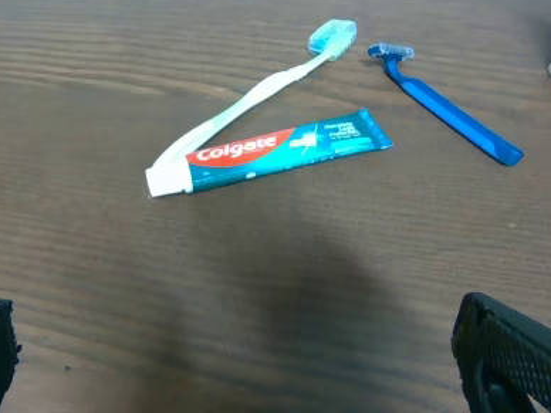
The correct sideways move for the gripper to avoid the toothpaste at (340,136) is to the left.
To get to the spot where the toothpaste at (340,136) is, the blue disposable razor at (394,53) should go, by the camera's axes, 2.0 inches left, 2.4 inches down and 1.9 inches back.
